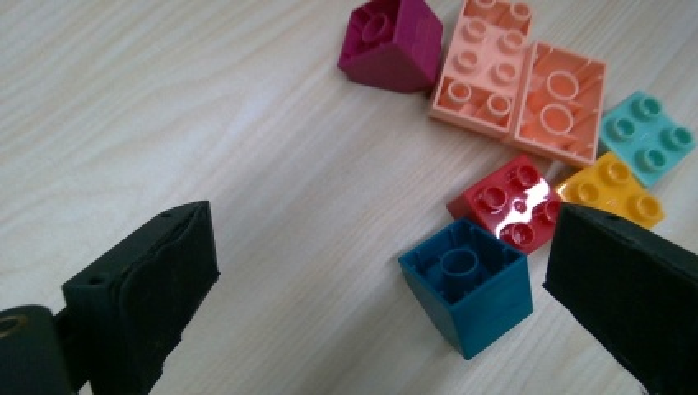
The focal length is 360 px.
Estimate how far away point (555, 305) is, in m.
0.14
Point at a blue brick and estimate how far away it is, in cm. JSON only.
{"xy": [463, 269], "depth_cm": 12.9}
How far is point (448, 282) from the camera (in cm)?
12.3
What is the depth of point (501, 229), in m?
0.13
